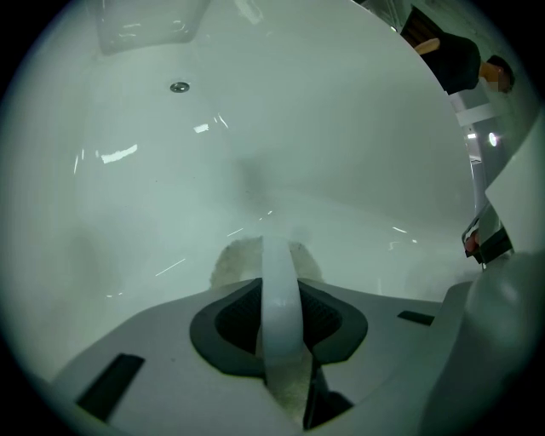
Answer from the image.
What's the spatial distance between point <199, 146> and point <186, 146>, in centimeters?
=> 3.2
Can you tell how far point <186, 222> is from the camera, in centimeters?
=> 24.9
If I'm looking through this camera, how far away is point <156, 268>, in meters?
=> 0.204
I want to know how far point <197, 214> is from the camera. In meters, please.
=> 0.262
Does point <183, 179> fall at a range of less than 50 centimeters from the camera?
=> Yes
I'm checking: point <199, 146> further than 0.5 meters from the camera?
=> No
